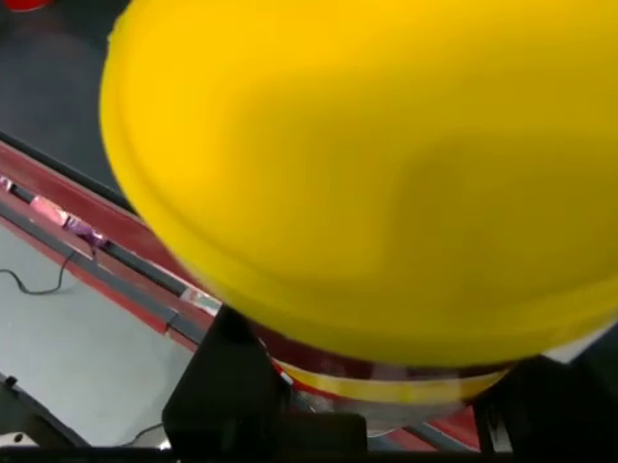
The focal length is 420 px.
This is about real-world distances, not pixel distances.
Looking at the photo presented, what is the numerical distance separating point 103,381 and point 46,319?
29.4 cm

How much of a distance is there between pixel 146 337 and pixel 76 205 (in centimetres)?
96.6

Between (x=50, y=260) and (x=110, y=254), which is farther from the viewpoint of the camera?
(x=50, y=260)

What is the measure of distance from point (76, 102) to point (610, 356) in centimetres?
50.4

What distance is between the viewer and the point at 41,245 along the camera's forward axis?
136.3 centimetres

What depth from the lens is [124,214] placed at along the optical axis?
0.355m

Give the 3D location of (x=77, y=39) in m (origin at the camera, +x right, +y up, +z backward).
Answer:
(-0.263, 0.220, -0.502)

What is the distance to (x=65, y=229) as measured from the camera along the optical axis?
2.916 ft

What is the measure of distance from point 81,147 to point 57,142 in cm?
2.9

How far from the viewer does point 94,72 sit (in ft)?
1.521

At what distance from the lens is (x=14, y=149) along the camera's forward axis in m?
0.413

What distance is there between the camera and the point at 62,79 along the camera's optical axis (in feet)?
1.526

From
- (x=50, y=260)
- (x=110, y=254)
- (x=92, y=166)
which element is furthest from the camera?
(x=50, y=260)

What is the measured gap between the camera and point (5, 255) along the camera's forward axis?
147.2cm

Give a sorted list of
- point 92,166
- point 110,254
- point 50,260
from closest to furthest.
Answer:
point 92,166, point 110,254, point 50,260

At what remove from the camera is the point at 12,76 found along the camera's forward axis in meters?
0.480

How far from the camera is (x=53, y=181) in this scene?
391mm

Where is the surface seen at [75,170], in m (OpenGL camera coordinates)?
(-0.207, 0.054, -0.391)

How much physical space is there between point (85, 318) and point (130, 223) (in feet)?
3.718

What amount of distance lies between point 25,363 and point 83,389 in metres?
0.217

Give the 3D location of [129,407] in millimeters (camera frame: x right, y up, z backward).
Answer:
(-484, -477, -1183)
